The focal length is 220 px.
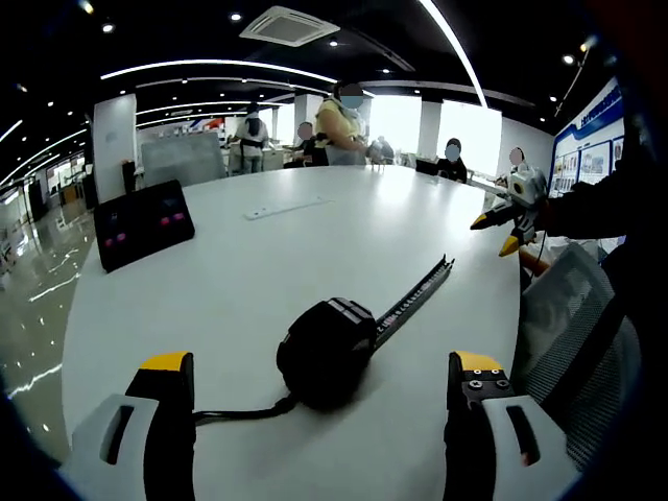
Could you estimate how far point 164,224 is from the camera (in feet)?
1.221

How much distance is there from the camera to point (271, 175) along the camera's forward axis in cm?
107.5

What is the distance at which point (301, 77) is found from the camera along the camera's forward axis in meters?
4.279

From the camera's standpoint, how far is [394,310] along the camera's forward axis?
267mm

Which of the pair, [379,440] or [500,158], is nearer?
[379,440]

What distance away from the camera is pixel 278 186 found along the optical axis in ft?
2.843

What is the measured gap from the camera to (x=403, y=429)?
0.478 feet

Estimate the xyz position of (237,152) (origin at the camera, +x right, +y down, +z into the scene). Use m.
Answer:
(-1.232, -1.357, 2.579)

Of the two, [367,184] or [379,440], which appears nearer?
[379,440]

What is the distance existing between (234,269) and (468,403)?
354mm

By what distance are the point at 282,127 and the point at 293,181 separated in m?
6.015

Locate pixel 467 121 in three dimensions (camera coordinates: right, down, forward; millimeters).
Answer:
(3361, -3211, 3879)

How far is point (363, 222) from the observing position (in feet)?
1.836

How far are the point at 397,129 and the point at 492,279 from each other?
612.6 centimetres

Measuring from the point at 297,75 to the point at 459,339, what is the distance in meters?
6.072

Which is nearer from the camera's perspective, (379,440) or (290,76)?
(379,440)

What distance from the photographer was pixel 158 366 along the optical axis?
7.1 centimetres
